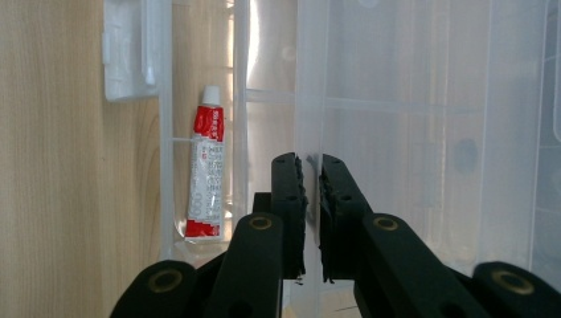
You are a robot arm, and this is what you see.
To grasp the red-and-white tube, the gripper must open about three centimetres.
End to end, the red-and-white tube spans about thirteen centimetres.
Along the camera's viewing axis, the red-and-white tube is twenty-four centimetres out.
